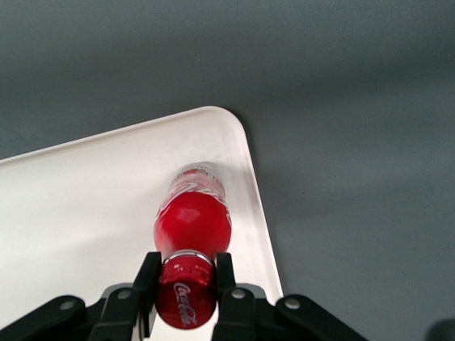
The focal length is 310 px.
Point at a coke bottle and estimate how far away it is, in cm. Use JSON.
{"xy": [192, 227], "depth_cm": 17.2}
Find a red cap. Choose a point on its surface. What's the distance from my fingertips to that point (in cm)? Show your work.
Where the fingertips would meet: at (184, 270), depth ≈ 15.5 cm
Red cap: at (187, 294), depth ≈ 12.9 cm
Forward = object depth - fingertip depth = 12.9 - 15.5 = -2.6 cm
Right of the fingertips ≈ 0.3 cm
Down from the fingertips ≈ 0.1 cm
Total distance = √(forward² + right² + down²) = √((-2.6)² + 0.3² + 0.1²) = 2.6 cm
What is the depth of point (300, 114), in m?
0.303
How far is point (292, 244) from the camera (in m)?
0.319
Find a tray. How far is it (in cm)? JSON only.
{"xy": [44, 224], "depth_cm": 32.7}
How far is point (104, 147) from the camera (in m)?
0.315
